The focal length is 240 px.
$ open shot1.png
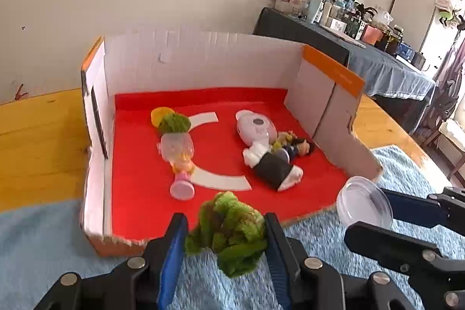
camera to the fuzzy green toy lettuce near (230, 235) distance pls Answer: approximately 10.3 cm
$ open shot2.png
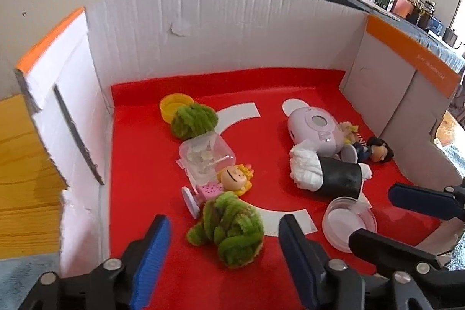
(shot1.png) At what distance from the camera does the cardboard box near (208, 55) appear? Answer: approximately 28.5 cm
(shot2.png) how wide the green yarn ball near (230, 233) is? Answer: approximately 4.0 cm
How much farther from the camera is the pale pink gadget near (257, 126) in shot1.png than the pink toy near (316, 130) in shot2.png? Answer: 9.6 cm
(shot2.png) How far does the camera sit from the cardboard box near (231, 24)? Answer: approximately 18.2 cm
